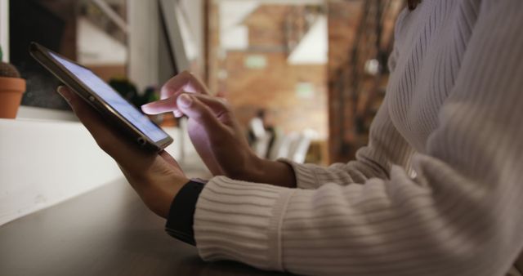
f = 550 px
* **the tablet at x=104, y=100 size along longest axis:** 7.5 in
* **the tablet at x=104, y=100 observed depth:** 24.5 in
